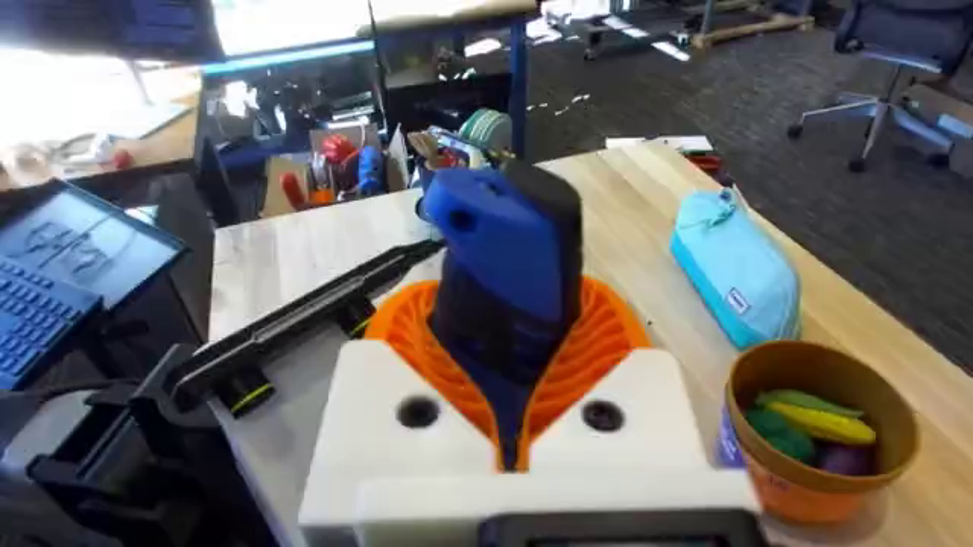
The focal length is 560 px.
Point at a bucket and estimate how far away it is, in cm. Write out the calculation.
Location: (812, 496)
Opposite edges: (795, 340), (855, 513)
Apparent span = sqrt((855 - 795)^2 + (513 - 340)^2) = 183 px
Real span: about 14.7 cm
Distance from the camera = focal length * real span / apparent span = 560 * 14.7 / 183 = 45.0 cm
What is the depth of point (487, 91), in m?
2.250
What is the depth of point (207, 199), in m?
1.769
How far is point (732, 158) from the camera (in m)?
2.648
